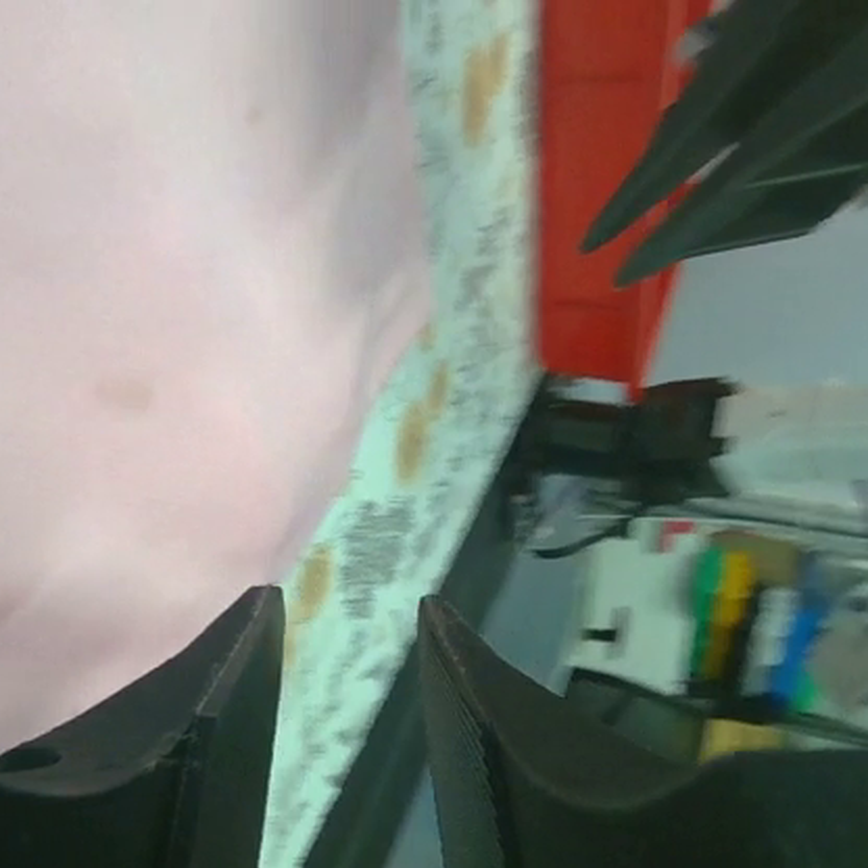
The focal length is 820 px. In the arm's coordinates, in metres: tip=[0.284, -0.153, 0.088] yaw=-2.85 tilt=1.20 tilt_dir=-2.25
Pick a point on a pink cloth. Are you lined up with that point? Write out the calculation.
Pink cloth: at (63, 272)
Spot straight below the gripper: (31, 541)
Gap right in the image ≈ 0.017 m
Gap up in the image ≈ 0.057 m
Image right, in the arm's axes = (cos(yaw), sin(yaw)) = (cos(-2.85), sin(-2.85)) = (-0.958, -0.287)
Image up, in the arm's axes = (-sin(yaw), cos(yaw)) = (0.287, -0.958)
Move = gap right · image right + gap up · image up = 0.017 · (-0.958, -0.287) + 0.057 · (0.287, -0.958) = (0.000, -0.059) m
New position = tip + move = (0.284, -0.153) + (0.000, -0.059) = (0.284, -0.212) m
Distance to move = √(0.000² + (-0.059)²) = 0.059 m
Lined up (within 0.02 m)? 0.059 ≥ 0.02, so no
